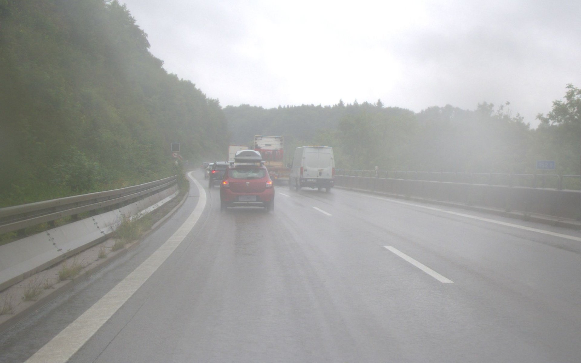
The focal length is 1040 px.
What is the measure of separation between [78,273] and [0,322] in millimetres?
3727

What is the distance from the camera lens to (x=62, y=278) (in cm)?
1275

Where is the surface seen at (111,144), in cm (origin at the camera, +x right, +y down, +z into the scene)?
(-717, -135, 4187)

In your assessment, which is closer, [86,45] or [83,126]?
[83,126]

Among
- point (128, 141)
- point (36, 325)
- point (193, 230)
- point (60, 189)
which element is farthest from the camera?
point (128, 141)

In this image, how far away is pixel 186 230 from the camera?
2377 cm

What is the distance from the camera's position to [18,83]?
108ft

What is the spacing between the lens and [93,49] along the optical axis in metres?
68.7

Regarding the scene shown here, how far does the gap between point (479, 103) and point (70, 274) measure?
789 inches

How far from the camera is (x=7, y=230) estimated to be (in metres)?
12.3

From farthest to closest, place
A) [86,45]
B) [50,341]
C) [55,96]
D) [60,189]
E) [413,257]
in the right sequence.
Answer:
[86,45] → [55,96] → [60,189] → [413,257] → [50,341]

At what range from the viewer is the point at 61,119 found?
131ft

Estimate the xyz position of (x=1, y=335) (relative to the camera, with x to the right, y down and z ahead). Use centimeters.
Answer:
(-250, 137, 903)

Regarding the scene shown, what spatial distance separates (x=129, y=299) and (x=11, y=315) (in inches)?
84.0

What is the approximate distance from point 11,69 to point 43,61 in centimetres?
495

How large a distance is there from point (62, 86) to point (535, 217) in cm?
2272

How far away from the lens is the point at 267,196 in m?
31.6

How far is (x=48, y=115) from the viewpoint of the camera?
36.4 meters

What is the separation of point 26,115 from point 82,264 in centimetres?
2323

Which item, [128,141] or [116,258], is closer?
[116,258]

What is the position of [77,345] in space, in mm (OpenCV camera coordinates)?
(-1850, 1455, 9071)

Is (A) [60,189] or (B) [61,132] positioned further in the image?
(B) [61,132]

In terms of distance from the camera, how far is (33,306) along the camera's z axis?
1031 cm
